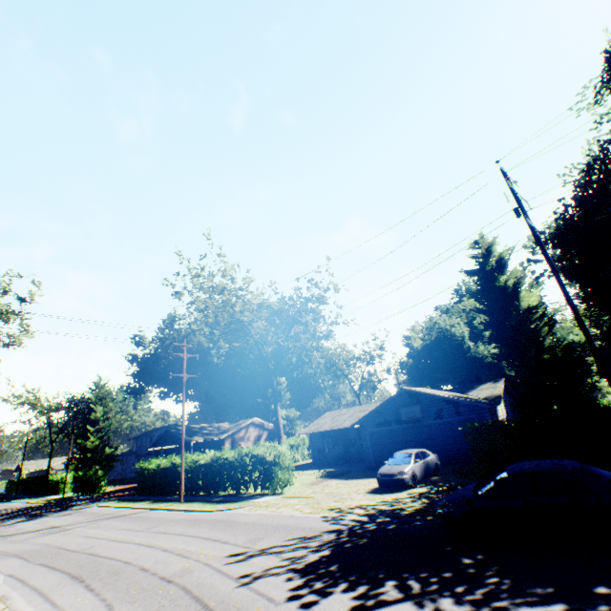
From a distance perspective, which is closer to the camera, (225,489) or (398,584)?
(398,584)

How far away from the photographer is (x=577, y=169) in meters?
34.8

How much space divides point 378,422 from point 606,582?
20931 millimetres

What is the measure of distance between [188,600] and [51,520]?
23664 millimetres

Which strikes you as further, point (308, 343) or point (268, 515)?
point (308, 343)

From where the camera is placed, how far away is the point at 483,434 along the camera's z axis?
1269 centimetres

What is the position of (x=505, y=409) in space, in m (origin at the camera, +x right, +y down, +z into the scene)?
(18.32, 9.49, 27.98)

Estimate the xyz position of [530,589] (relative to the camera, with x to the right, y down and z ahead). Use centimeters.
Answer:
(431, 545, 586)

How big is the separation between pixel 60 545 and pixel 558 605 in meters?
19.6

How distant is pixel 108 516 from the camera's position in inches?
814

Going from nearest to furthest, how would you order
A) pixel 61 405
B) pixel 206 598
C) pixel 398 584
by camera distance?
pixel 398 584 < pixel 206 598 < pixel 61 405

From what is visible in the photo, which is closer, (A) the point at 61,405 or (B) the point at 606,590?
(B) the point at 606,590

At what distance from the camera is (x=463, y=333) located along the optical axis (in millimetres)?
52625

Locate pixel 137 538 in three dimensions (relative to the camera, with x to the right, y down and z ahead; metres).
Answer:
(-7.56, 10.53, 13.78)

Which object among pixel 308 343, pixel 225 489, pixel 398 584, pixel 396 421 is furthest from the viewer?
pixel 308 343

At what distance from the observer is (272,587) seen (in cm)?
739

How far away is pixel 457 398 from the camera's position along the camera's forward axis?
22.1m

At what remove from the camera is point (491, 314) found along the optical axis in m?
38.4

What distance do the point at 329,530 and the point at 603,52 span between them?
40.3m

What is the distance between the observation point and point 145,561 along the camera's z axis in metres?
10.6

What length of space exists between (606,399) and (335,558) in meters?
50.5

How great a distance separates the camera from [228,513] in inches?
642

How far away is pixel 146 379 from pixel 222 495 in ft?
203
